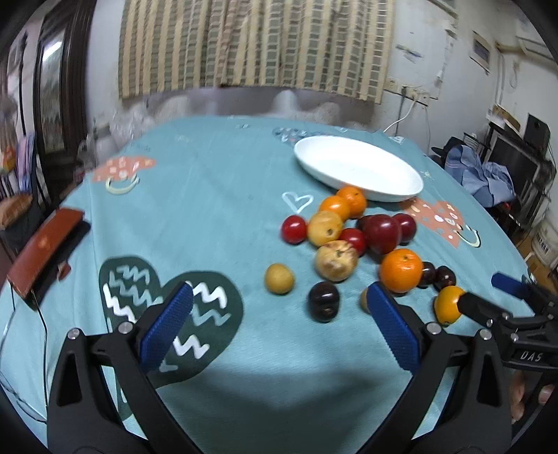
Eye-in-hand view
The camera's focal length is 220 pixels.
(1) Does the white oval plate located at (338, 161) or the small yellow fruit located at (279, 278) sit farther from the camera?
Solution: The white oval plate.
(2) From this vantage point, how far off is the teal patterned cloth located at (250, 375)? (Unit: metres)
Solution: 0.122 m.
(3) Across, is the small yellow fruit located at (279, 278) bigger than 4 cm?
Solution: Nope.
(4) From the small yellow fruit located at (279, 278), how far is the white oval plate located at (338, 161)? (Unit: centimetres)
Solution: 32.8 cm.
